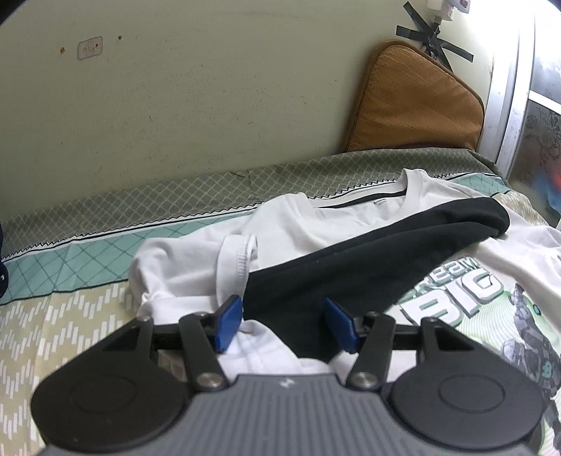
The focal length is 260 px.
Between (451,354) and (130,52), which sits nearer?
(451,354)

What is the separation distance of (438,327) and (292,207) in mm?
180

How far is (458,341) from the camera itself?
72 millimetres

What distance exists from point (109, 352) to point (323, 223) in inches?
8.05

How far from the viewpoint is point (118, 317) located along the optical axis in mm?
151

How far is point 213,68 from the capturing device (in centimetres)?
24.3

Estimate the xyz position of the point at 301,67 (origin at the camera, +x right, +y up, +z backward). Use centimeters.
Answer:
(1.8, 21.6, -27.6)

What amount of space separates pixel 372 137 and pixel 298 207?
0.634 ft

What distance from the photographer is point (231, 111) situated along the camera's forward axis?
282 mm

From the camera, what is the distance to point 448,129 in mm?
382

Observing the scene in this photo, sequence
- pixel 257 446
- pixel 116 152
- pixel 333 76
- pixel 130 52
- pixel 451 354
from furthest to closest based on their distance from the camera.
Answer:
pixel 333 76, pixel 116 152, pixel 130 52, pixel 451 354, pixel 257 446

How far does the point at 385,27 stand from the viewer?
0.265m

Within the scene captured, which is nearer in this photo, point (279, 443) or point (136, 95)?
point (279, 443)

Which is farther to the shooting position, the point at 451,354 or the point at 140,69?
the point at 140,69

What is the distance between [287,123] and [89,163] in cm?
26.3

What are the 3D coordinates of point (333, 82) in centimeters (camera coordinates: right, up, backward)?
(6.3, 21.0, -30.2)

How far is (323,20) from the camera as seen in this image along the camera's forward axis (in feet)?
0.793

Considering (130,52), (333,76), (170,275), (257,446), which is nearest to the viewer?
(257,446)

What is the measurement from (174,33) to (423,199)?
347 millimetres

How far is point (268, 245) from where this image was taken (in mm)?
206

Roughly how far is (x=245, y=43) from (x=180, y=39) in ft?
0.252

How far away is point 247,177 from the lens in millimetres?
316

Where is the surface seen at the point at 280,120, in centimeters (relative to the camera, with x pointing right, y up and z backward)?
(-0.8, 15.3, -31.2)
